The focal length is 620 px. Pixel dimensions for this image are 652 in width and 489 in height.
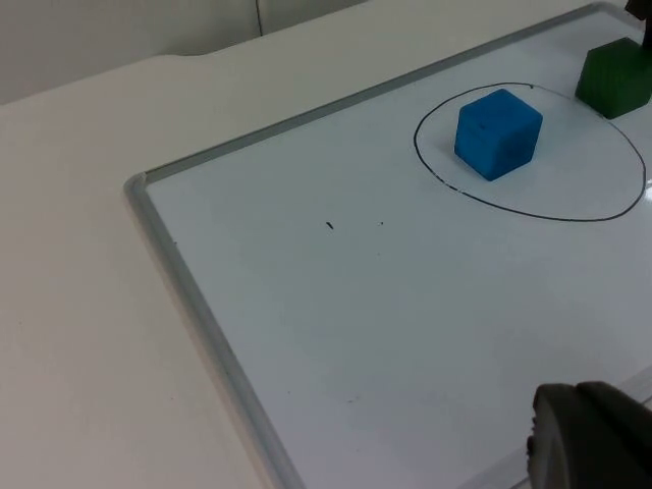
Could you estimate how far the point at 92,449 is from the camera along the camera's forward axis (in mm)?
408

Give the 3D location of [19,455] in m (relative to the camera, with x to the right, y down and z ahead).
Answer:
(-0.200, 0.130, 0.407)

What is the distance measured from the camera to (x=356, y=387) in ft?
1.399

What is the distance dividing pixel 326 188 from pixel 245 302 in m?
0.138

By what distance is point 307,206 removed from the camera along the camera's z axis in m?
0.544

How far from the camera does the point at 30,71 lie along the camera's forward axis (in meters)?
0.673

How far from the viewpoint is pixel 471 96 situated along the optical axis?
2.089 ft

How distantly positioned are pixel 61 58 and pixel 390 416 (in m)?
0.531

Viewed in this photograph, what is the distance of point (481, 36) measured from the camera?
714 millimetres

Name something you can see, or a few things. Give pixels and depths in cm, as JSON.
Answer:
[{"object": "blue cube", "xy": [497, 133], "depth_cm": 51.4}, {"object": "green cube", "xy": [614, 76], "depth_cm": 58.1}]

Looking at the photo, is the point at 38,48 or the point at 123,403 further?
the point at 38,48

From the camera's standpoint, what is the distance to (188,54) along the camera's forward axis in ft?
2.468

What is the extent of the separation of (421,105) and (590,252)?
23.1cm

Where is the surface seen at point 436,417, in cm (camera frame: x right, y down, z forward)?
(6.9, 10.6, 41.0)

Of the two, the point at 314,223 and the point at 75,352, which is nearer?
the point at 75,352

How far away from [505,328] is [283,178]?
0.783ft

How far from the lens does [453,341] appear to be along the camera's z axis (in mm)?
446

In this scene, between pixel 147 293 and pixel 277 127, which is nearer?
pixel 147 293
